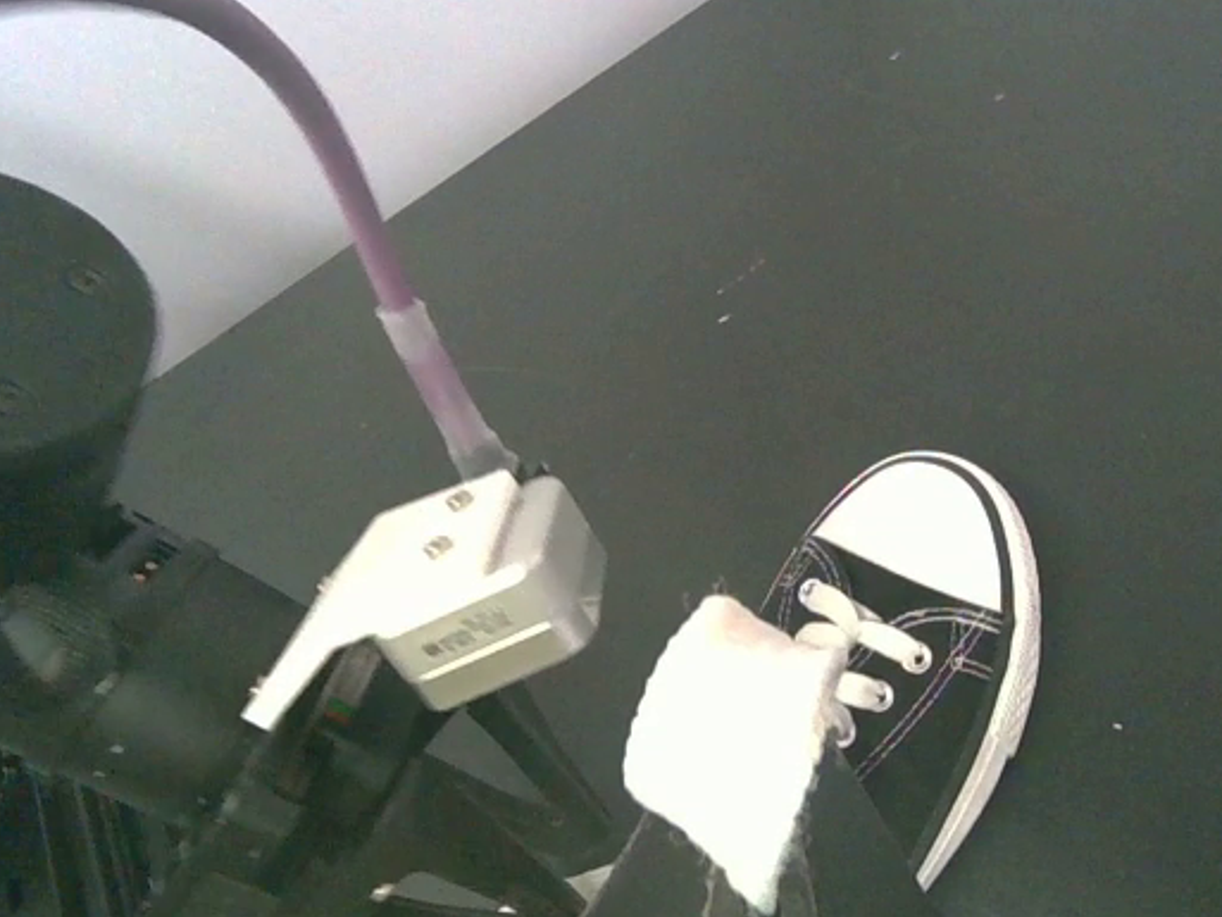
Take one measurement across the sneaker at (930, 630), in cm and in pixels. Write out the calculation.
True size ≈ 10.2 cm
Endpoints: (848, 489), (1006, 761)
Size in pixels = sqrt((1006 - 848)^2 + (761 - 489)^2) = 315 px
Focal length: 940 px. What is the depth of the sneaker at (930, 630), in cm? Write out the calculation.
Distance from the camera = focal length * true size / size in pixels = 940 * 10.2 / 315 = 30.4 cm
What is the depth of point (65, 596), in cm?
19.3
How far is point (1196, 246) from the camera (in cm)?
40.3
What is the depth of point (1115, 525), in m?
0.331
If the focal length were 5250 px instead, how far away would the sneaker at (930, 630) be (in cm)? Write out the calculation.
Distance from the camera = focal length * true size / size in pixels = 5250 * 10.2 / 315 = 170.0 cm
